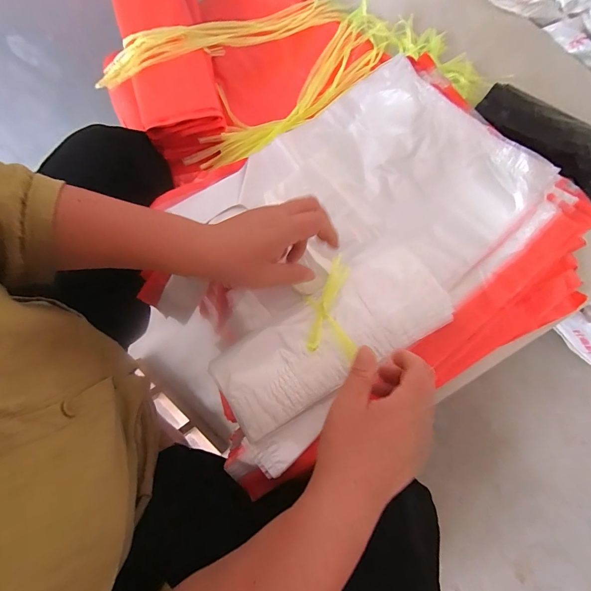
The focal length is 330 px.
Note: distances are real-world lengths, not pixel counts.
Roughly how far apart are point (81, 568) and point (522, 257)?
1.518ft

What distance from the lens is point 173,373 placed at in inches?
32.35

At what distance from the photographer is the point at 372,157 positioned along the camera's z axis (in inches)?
16.53

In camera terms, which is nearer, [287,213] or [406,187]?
[287,213]

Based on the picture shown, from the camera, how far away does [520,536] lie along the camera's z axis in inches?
29.40

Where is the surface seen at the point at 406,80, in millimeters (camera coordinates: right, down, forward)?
(138, -268, 406)

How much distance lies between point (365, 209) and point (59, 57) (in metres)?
0.773

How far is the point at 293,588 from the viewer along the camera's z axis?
0.774 ft

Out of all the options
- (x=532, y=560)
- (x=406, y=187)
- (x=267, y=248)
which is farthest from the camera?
(x=532, y=560)

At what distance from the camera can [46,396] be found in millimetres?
262

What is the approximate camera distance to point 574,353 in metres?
0.840

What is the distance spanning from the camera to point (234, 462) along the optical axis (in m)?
0.355

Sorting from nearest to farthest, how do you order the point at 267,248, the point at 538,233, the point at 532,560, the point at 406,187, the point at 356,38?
1. the point at 267,248
2. the point at 538,233
3. the point at 406,187
4. the point at 356,38
5. the point at 532,560

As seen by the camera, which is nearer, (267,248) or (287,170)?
(267,248)

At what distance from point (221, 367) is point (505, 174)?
1.205 feet

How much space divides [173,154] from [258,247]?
0.330 metres

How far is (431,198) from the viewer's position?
0.397 m

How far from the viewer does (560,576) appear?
0.727 metres

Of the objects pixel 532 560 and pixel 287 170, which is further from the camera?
pixel 532 560

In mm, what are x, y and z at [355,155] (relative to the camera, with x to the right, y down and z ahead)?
(78, -183, 426)

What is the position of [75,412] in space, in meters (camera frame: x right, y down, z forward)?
(-0.187, 0.100, 0.277)

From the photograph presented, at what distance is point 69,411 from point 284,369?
0.629ft

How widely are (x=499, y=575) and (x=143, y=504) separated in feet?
2.748
